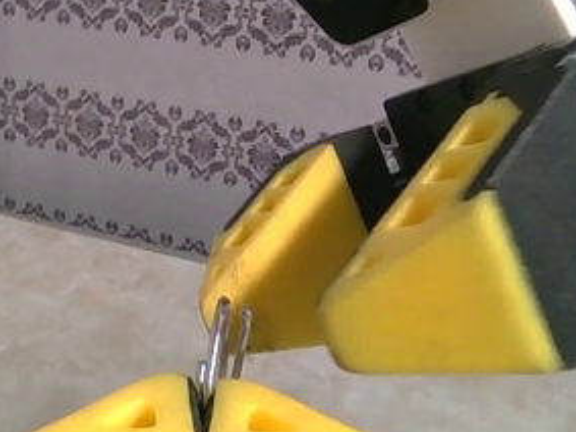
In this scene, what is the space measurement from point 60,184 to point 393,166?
0.628m

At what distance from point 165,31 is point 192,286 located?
236 millimetres

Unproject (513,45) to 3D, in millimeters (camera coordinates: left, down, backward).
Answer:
(-58, -44, -212)

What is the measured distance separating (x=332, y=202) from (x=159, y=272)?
0.479m

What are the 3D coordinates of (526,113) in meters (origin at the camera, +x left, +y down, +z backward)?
(-0.046, -0.020, -0.161)

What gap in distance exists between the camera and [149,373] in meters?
0.557

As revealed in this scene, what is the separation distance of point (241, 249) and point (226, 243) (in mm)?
13

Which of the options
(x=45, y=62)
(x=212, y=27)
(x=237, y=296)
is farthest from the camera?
(x=45, y=62)

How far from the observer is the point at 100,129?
2.554 feet

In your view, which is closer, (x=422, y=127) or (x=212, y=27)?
(x=422, y=127)

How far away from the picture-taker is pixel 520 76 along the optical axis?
18.0 centimetres

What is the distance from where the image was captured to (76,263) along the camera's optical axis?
0.675 meters

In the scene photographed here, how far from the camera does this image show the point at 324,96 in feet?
2.347

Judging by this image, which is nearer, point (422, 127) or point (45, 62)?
point (422, 127)

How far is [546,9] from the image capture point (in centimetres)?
20.3

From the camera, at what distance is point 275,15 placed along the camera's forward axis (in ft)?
2.278

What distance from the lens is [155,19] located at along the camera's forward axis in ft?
2.362

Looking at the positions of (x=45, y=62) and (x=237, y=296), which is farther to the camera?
(x=45, y=62)

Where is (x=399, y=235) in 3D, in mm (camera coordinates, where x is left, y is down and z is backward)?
(-21, 3, -158)

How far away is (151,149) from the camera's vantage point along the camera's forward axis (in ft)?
2.541

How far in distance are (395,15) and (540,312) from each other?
9.0 centimetres

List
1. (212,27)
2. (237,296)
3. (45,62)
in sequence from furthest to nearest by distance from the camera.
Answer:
1. (45,62)
2. (212,27)
3. (237,296)

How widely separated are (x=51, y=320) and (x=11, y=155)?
0.282 meters
